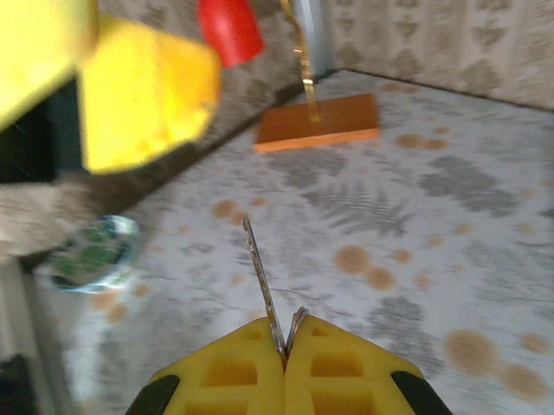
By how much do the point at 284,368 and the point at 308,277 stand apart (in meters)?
0.34

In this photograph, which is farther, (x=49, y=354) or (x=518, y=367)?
(x=49, y=354)

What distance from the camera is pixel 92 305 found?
44.6 cm

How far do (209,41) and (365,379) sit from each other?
491 mm

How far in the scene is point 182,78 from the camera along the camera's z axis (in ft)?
0.27

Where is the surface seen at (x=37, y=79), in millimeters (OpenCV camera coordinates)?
(-46, -25, 64)

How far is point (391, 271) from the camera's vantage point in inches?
14.74

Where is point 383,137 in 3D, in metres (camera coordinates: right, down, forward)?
(0.170, -0.114, 0.550)

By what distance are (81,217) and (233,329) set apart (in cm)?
40.7

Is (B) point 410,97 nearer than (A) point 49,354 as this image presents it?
No

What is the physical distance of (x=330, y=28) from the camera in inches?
29.32

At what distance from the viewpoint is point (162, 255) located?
0.48 meters

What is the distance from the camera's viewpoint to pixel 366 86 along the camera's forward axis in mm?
681

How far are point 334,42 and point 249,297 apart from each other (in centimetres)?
62.1

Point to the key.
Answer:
(262, 285)

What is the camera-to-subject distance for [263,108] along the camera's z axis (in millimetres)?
775

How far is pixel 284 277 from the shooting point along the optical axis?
0.40 meters

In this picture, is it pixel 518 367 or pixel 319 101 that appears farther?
pixel 319 101
